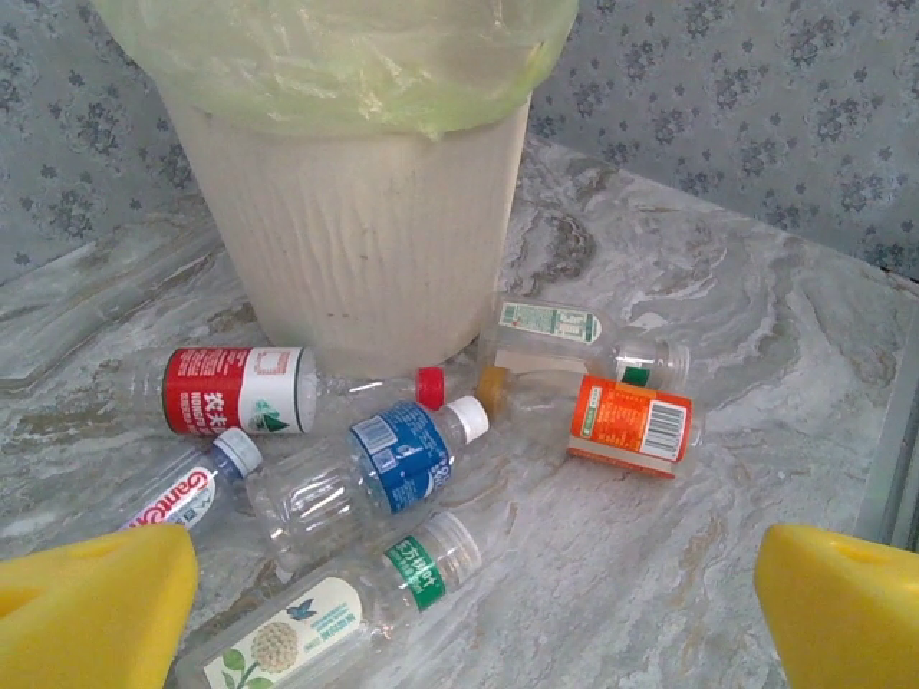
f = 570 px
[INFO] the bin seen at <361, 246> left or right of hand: left
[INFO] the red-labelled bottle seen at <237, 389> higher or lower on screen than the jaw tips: higher
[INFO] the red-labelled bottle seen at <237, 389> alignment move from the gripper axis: left: 15.9 cm, then down: 11.9 cm
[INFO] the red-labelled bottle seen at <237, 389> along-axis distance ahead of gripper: 25.9 cm
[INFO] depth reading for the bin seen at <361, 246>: 34.7 cm
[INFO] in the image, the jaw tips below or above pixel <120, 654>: above
